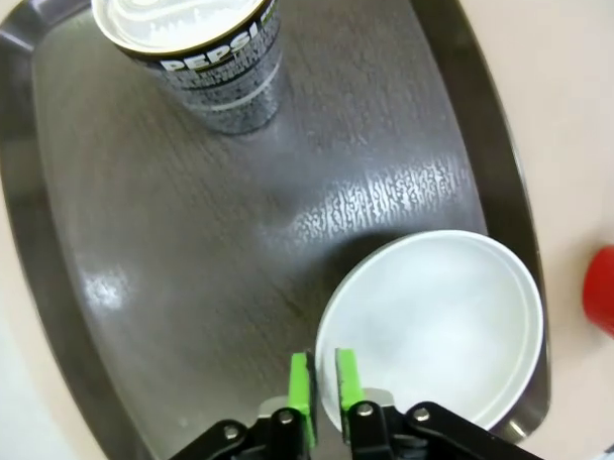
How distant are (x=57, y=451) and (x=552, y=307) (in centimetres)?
38.8

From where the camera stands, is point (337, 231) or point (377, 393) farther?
point (337, 231)

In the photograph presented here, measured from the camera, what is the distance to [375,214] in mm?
197

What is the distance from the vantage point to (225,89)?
115 mm

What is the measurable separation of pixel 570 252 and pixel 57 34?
383 millimetres

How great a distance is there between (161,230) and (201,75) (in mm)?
117

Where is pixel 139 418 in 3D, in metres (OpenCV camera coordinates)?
(-0.110, 0.123, 0.201)

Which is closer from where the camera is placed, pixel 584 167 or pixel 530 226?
pixel 530 226

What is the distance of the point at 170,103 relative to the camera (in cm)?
18.9

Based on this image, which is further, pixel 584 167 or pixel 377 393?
pixel 584 167

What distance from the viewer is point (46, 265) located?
182 mm

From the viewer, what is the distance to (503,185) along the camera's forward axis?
0.184 meters

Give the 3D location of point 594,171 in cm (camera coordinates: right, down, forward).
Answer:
(20.8, -4.2, 20.5)

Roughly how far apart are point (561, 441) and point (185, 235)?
13.27 inches

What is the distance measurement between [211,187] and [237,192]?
15mm

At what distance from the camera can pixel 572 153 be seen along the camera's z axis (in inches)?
8.01

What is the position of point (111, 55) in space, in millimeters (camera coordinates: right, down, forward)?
(-120, -107, 185)

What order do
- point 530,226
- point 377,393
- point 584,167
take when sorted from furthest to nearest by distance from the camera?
point 584,167 > point 530,226 > point 377,393

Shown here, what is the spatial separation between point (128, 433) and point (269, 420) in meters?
0.168

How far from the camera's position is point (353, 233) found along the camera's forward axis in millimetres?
197

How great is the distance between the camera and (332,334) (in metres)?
0.148

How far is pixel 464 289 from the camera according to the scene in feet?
0.507

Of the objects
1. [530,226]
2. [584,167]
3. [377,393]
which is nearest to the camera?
[377,393]
